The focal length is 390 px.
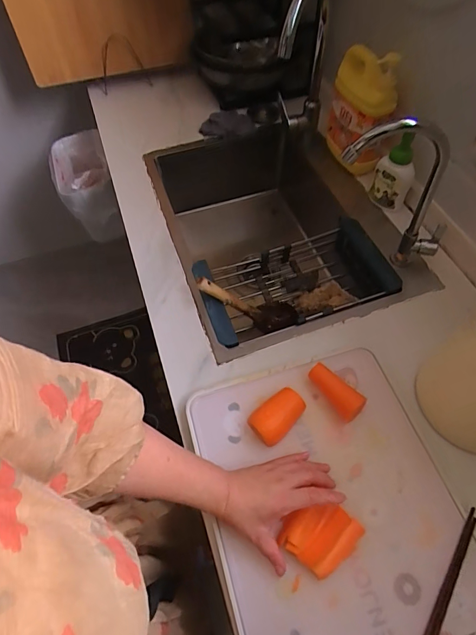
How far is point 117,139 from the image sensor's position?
4.027ft

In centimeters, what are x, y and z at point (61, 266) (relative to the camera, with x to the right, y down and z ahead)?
(-79.2, -22.9, 172.7)

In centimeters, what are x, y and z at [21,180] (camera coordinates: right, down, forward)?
(-78.7, -50.0, 139.6)

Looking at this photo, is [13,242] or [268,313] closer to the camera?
[268,313]

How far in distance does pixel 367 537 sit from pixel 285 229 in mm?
913

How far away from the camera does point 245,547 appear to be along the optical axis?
486 millimetres

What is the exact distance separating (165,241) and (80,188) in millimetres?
416

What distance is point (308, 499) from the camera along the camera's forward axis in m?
0.477

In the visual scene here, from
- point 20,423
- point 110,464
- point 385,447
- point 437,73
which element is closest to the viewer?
point 20,423

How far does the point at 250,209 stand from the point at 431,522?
918 mm

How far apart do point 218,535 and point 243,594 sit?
7.0cm

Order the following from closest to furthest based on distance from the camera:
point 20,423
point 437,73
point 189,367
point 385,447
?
point 20,423
point 385,447
point 189,367
point 437,73

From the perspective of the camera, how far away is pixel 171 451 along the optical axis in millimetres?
430

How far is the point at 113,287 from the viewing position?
167.2 centimetres

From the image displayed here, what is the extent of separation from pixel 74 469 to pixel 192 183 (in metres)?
0.859

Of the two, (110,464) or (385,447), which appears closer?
(110,464)

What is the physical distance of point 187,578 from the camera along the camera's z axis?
0.602m

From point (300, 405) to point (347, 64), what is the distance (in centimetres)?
68.7

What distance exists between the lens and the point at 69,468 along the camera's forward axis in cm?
34.0

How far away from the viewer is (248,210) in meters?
1.172

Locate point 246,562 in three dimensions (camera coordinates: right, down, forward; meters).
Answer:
(0.011, 0.301, 0.482)

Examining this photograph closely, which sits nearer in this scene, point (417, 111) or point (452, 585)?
point (452, 585)

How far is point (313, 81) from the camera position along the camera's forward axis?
86.9 cm
